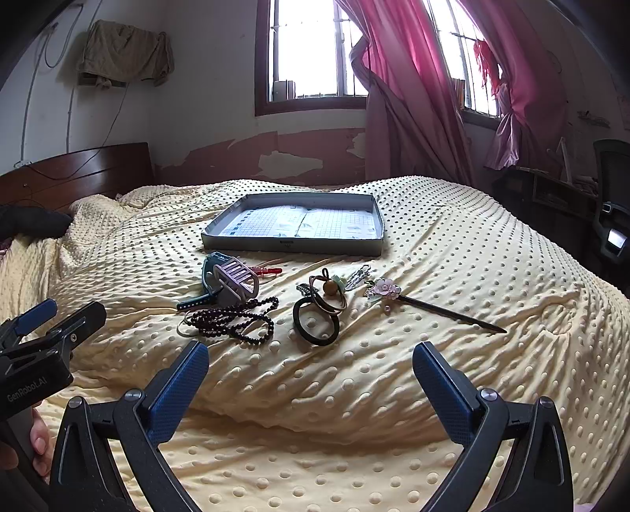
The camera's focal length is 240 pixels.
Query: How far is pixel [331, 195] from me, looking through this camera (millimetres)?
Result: 592 millimetres
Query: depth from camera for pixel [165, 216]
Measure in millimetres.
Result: 605 millimetres
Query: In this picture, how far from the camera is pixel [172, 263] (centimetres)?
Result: 36.4 centimetres
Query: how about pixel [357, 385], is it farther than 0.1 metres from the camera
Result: yes
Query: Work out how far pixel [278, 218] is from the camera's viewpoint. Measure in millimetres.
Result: 544 millimetres
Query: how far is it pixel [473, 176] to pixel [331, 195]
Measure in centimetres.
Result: 87.7 centimetres
